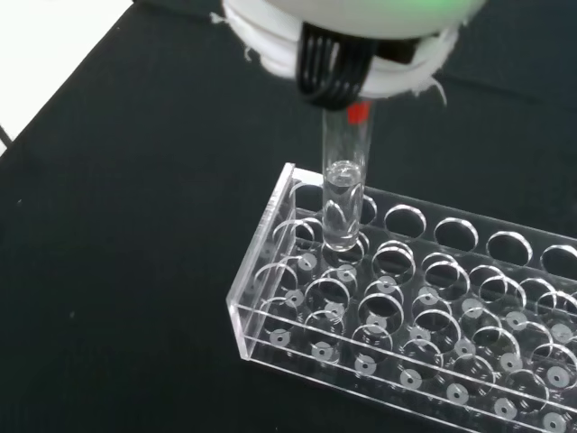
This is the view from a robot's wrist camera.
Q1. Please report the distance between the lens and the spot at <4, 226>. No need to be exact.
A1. From the lens, the spot at <4, 226> is about 14 inches away.

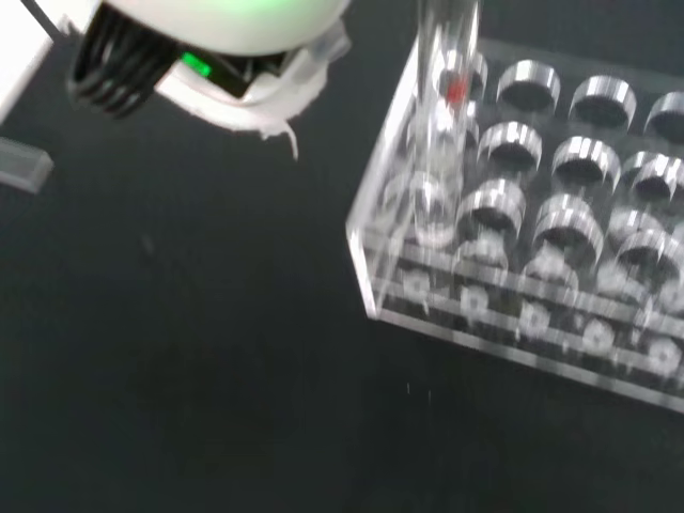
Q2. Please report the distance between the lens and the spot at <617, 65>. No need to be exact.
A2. From the lens, the spot at <617, 65> is about 12 inches away.

